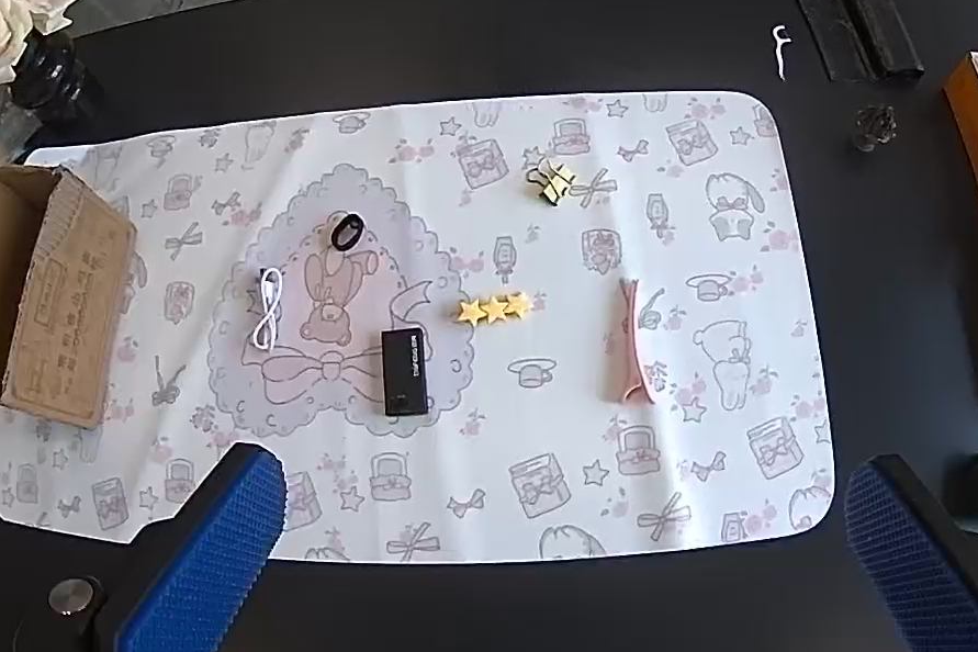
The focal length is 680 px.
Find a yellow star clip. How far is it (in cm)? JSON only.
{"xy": [493, 308], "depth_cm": 53.7}
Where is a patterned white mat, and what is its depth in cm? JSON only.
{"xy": [562, 523], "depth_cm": 48.5}
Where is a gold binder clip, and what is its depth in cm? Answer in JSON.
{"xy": [553, 179], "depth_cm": 57.7}
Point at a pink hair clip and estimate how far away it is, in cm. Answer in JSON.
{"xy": [630, 344], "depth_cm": 53.4}
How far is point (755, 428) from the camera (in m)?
0.51
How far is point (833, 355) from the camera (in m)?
0.53
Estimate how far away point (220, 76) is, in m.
0.62
